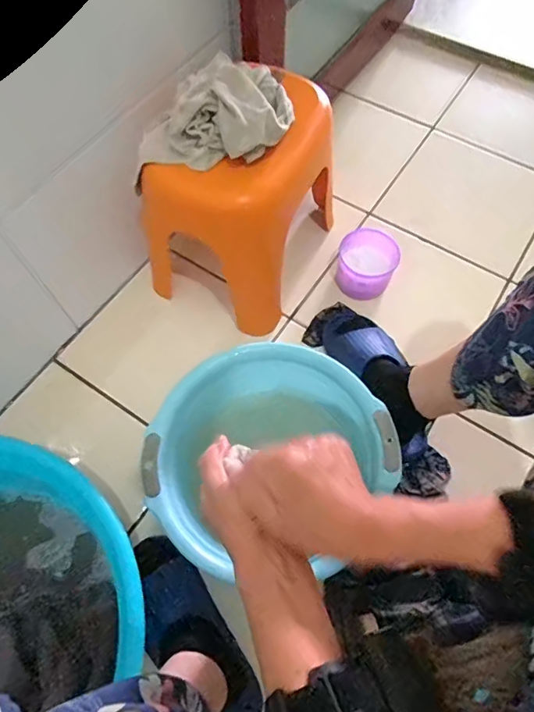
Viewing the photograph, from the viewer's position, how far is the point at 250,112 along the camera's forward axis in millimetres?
597

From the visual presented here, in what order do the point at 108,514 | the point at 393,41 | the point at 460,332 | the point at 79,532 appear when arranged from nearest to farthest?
the point at 108,514
the point at 79,532
the point at 460,332
the point at 393,41

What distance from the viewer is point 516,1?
4.011 ft

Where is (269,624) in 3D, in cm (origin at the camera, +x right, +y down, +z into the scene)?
(0.2, 18.4, 32.4)

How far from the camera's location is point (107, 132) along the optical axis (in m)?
0.85

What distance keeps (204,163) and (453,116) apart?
898 mm

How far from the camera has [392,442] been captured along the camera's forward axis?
651 millimetres

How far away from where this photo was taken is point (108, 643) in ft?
1.84

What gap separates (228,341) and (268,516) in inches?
21.90

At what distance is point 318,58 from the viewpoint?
1238mm

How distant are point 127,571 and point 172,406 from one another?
0.718 feet

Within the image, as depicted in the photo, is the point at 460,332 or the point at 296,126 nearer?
the point at 296,126

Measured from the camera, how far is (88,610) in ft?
1.95

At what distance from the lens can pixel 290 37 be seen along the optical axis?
1.21m

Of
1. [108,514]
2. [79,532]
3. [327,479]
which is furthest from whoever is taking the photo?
[79,532]

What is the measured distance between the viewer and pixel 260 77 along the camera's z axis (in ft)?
2.18

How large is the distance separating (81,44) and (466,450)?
3.041ft

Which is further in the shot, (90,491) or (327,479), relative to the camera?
(90,491)

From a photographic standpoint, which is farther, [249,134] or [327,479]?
[249,134]

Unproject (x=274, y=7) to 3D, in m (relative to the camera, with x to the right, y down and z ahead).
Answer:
(0.011, -0.531, 0.720)

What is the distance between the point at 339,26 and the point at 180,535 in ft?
4.04

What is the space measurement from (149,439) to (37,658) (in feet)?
0.94

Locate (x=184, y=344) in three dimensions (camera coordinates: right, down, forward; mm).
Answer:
(-154, -21, 883)
